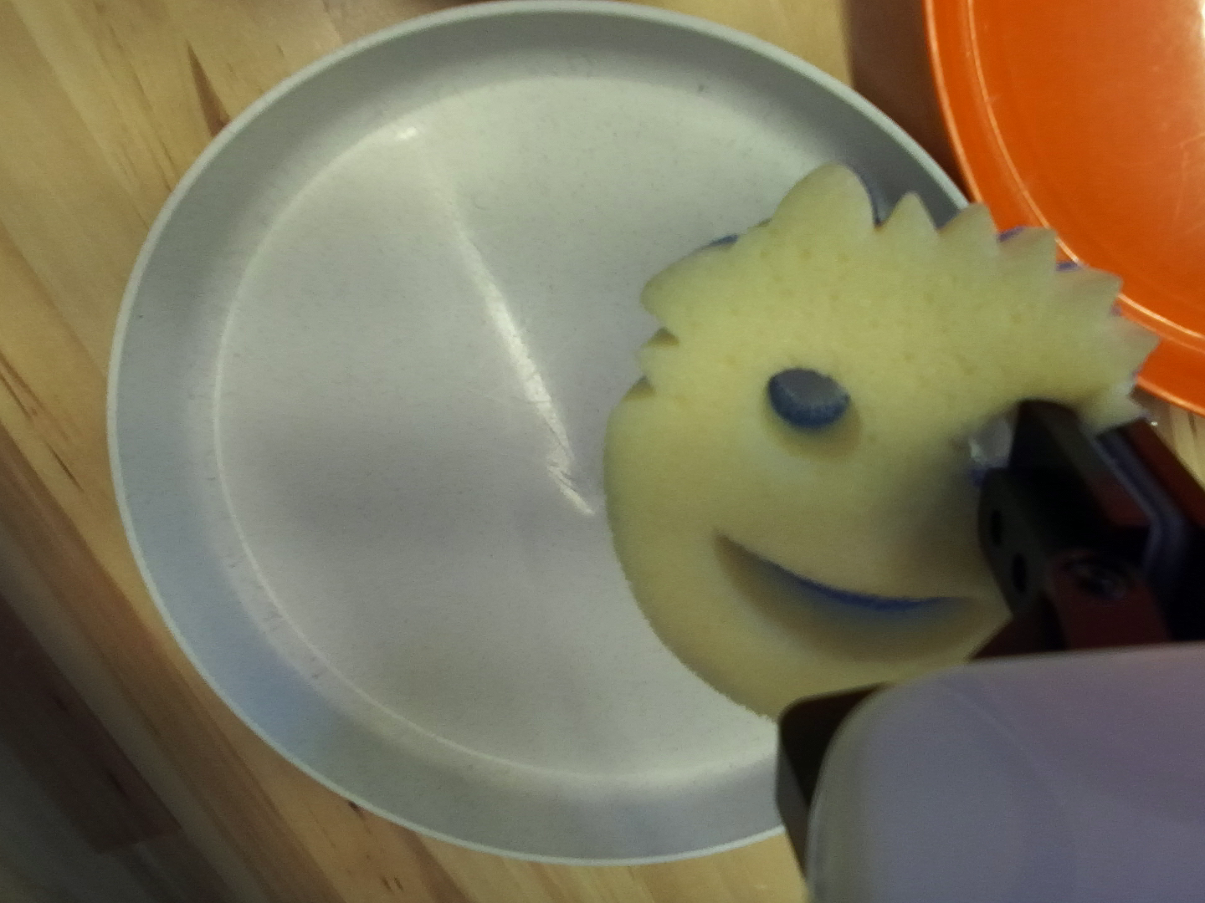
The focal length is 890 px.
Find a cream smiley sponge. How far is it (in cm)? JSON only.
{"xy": [858, 339], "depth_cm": 14.2}
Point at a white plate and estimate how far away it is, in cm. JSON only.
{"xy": [384, 324], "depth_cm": 24.3}
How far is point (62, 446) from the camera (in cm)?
25.8
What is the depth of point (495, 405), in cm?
25.3
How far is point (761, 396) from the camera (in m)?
0.148
